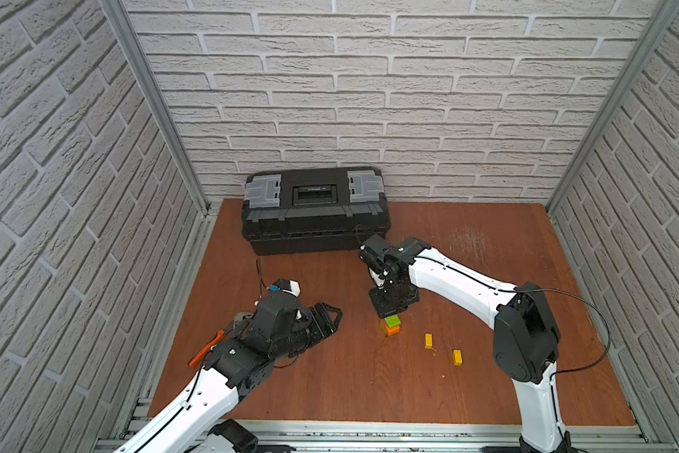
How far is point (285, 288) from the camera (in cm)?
72.4
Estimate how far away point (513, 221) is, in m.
1.219
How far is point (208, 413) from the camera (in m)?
0.492
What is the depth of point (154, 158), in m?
0.976
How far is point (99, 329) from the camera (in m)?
0.776
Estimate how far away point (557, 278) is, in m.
1.057
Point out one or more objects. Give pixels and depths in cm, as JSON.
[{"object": "black plastic toolbox", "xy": [331, 208], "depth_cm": 98.3}]
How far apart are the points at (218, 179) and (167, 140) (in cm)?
19.5
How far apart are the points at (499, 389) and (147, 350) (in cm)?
89.8
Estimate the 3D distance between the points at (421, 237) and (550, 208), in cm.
47.2
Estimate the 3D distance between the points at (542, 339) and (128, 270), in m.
0.892
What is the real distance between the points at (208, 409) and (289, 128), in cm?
78.1
